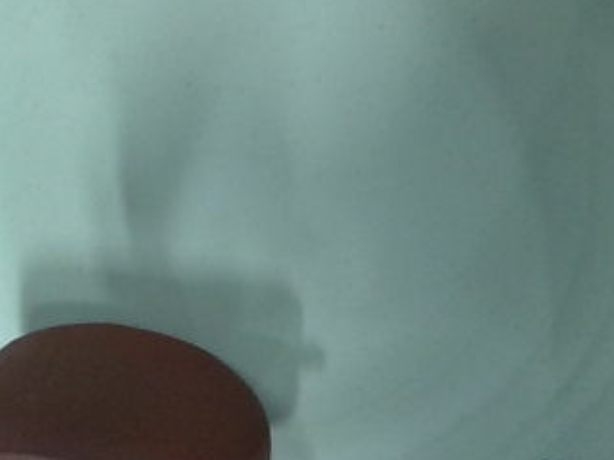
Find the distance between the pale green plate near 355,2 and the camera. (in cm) The camera is separated from the pale green plate near 355,2 by 15.6 centimeters.
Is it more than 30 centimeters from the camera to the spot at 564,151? No
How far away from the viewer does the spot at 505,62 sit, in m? The z-distance from the camera to the spot at 505,62 is 0.160 meters.
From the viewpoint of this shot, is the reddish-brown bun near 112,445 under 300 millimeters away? Yes
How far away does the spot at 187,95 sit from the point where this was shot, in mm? From the lens, the spot at 187,95 is about 165 millimeters away.
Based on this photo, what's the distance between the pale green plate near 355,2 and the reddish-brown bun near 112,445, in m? Taking depth into account, the pale green plate near 355,2 and the reddish-brown bun near 112,445 are 0.089 meters apart.
